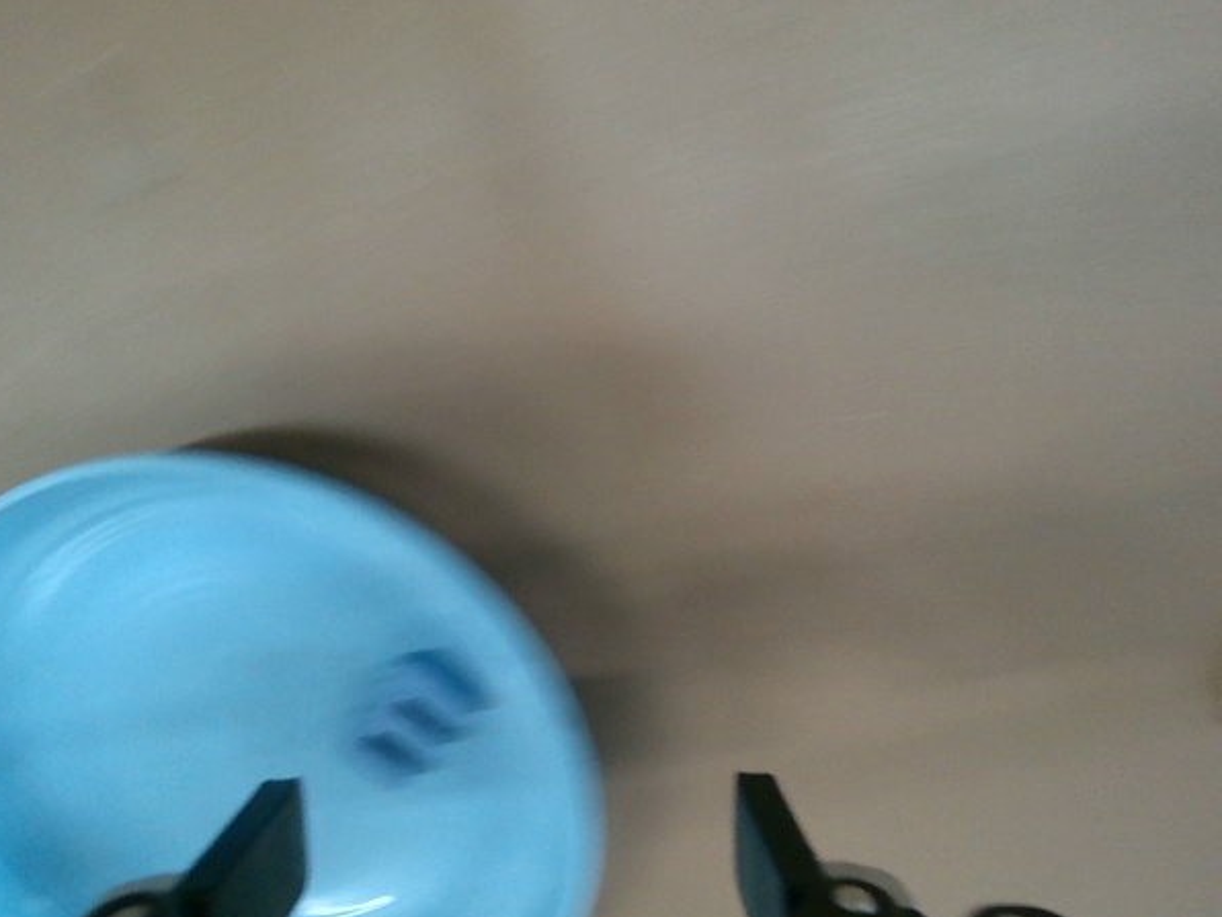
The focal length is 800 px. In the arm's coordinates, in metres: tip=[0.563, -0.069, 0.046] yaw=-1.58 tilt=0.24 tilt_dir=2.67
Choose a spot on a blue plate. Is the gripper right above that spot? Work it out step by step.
Blue plate: at (152, 632)
Where the gripper would land: (546, 704)
Error right in the image ~ -0.114 m
Error up in the image ~ 0.007 m
Image right, in the arm's axes = (cos(yaw), sin(yaw)) = (cos(-1.58), sin(-1.58)) = (-0.009, -1.000)
Image up, in the arm's axes = (-sin(yaw), cos(yaw)) = (1.000, -0.009)
Move = error right * image right + error up * image up = -0.114 * (-0.009, -1.000) + 0.007 * (1.000, -0.009) = (0.008, 0.114) m
Target = tip + move = (0.563, -0.069) + (0.008, 0.114) = (0.571, 0.045) m
Length of the move = sqrt(0.008**2 + 0.114**2) = 0.114 m
Lined up (within 0.02 m)? 0.114 >= 0.02, so no
